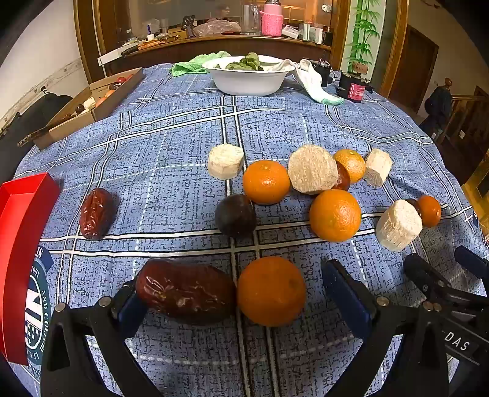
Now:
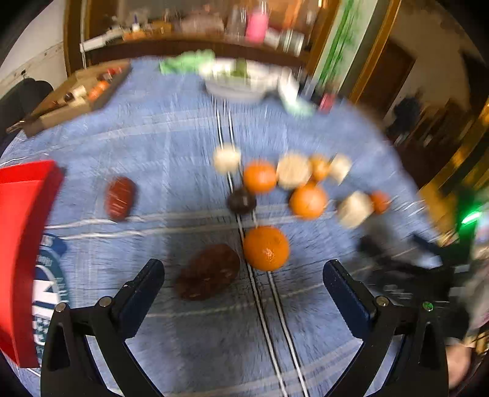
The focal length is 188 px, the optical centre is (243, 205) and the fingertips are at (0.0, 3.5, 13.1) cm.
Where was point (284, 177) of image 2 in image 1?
[298, 180]
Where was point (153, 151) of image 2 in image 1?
[145, 159]
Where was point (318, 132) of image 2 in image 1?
[346, 126]
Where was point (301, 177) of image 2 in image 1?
[322, 180]
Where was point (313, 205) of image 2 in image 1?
[340, 219]
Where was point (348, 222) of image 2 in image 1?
[391, 243]
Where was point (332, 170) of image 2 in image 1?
[368, 170]
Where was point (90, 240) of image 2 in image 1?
[70, 258]
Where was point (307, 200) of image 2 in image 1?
[332, 212]
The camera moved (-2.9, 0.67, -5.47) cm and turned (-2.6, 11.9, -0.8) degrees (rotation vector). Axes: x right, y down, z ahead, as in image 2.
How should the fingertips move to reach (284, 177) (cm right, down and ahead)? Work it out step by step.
Same point in image 1: (298, 180)
Lens distortion: small
With the camera's turn undone = (298, 180) rotated by (2.6, -11.9, 0.8) degrees = (258, 173)
Parallax in x = 258 − 284 = -26 px
Pixels from centre = 258 − 243 = 15 px
Depth = (focal length × move right − pixels from centre × move ahead) ÷ parallax = (188 × (-2.9) − 15 × (-5.47)) ÷ (-26) = (-545.2 − (-82.05)) ÷ (-26) = -463.15 ÷ (-26) = 17.8 cm
Right of the camera = (x − centre x) × depth ÷ focal length = (284 − 243) × 17.8 ÷ 188 = 3.9 cm
Down from the camera = (y − centre y) × depth ÷ focal length = (177 − 205) × 17.8 ÷ 188 = -2.7 cm
From the fingertips = (right, down, depth) − fingertips = (3.9, -2.7, 17.8) − (0.0, 3.5, 13.1) = (3.9, -6.2, 4.7) cm
Between the fingers? no
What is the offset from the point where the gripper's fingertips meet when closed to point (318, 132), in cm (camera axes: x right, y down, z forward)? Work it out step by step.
Same point in image 1: (346, 126)
Lens distortion: too large to triangulate
Depth by eye ≈ 29.8 cm
Right of the camera ≈ 13.2 cm
Down from the camera ≈ -12.9 cm
From the fingertips = (right, down, depth) − fingertips = (13.2, -12.9, 29.8) − (0.0, 3.5, 13.1) = (13.2, -16.4, 16.7) cm
Between the fingers? no
